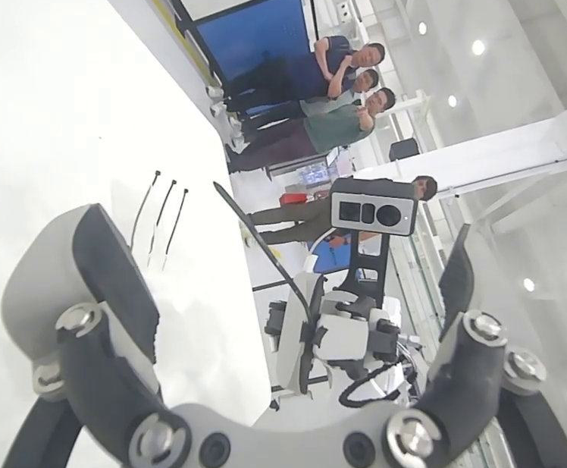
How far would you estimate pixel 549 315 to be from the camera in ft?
11.847

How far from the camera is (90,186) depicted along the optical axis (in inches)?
13.14

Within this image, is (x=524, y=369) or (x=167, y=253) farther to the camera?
(x=167, y=253)

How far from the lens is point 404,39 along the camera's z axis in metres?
4.407

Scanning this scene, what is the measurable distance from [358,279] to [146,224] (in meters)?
0.264

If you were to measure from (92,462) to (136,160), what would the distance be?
307 millimetres

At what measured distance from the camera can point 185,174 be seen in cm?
57.4

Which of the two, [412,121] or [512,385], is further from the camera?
[412,121]

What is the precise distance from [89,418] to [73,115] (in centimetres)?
33.7

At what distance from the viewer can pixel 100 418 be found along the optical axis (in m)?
0.072

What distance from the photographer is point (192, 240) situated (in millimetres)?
554

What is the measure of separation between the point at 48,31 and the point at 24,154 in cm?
14.0

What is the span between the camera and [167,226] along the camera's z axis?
48.5 centimetres

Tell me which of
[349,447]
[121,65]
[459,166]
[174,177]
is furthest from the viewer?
[459,166]

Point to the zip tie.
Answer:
(274, 259)

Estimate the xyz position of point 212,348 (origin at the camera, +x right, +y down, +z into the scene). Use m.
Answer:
(-0.103, 0.165, 0.531)

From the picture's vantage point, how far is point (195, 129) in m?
0.663

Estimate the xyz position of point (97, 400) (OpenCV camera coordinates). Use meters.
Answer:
(-0.038, 0.033, 0.074)
